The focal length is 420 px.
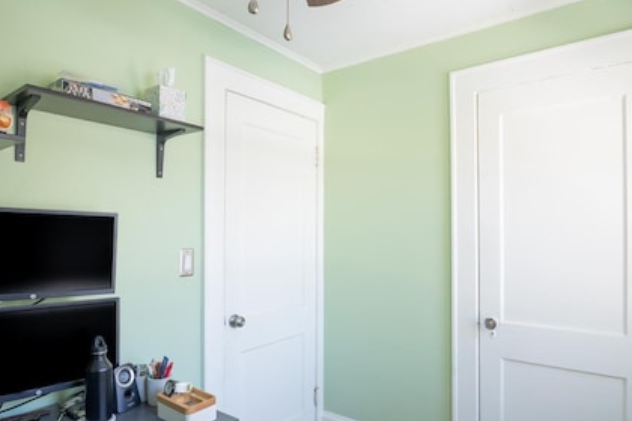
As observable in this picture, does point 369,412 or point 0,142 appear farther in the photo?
point 369,412

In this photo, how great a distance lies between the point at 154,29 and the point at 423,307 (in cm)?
190

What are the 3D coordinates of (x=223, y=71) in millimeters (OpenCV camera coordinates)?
(-460, -691, 2161)

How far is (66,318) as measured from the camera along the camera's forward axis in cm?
142

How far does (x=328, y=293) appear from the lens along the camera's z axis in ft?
8.86

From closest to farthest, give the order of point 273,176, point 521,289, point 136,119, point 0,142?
point 0,142, point 136,119, point 521,289, point 273,176

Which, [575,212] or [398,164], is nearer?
[575,212]

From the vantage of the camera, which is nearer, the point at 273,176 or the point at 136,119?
the point at 136,119

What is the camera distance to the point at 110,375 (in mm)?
1429

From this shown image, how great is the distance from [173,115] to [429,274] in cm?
151

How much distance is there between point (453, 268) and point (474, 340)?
383 millimetres

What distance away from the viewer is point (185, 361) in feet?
6.37

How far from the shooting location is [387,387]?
2.42 m

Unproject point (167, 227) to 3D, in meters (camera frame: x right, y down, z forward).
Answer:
(-0.66, 0.08, 1.91)

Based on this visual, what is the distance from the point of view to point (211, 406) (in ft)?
4.71

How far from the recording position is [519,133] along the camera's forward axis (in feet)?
6.62

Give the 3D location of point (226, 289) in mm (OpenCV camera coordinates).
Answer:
(-452, 406, 2132)

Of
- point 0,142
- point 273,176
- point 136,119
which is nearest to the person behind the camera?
point 0,142

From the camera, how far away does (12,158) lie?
1.48 m

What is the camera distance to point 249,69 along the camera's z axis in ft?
7.58

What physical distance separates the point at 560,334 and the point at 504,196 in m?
0.69

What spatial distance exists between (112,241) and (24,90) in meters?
0.55

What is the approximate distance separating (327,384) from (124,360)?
1388 mm
